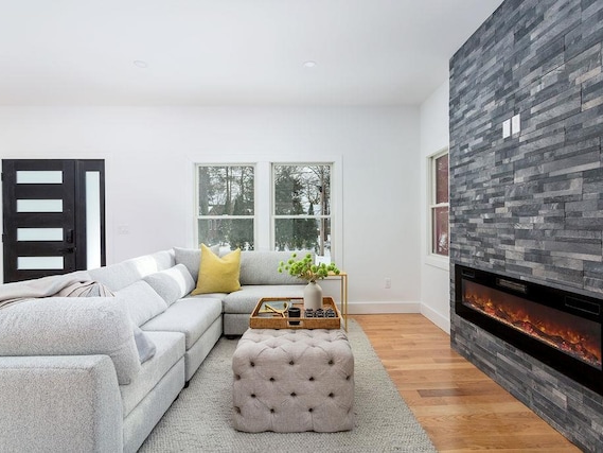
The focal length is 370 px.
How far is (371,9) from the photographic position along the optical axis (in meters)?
2.62

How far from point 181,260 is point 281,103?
224 cm

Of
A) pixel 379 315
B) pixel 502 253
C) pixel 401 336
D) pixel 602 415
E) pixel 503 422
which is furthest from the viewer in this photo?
pixel 379 315

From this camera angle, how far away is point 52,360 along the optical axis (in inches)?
58.1

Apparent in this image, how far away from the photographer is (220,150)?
188 inches

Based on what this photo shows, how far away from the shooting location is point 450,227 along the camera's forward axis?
11.3 feet

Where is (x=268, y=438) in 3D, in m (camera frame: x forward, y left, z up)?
(2.00, 0.18, -1.14)

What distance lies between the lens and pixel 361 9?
263cm

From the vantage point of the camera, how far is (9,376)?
1.43 m

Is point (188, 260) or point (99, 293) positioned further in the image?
point (188, 260)

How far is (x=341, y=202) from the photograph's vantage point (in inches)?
188

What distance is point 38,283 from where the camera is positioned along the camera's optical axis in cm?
184

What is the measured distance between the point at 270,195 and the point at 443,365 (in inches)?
112

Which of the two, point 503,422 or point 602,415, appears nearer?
point 602,415

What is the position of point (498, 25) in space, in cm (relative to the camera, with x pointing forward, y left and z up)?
(264, -140, 143)

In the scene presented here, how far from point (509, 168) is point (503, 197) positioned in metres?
0.21

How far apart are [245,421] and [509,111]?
2562 mm

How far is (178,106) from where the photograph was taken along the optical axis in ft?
15.6

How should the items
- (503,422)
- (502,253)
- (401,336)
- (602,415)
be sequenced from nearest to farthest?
(602,415), (503,422), (502,253), (401,336)

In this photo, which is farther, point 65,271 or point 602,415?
point 65,271

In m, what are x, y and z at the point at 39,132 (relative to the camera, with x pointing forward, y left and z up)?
(4.74, 3.30, 1.19)

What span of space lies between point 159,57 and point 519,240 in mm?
3309

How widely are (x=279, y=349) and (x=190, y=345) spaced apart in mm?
862
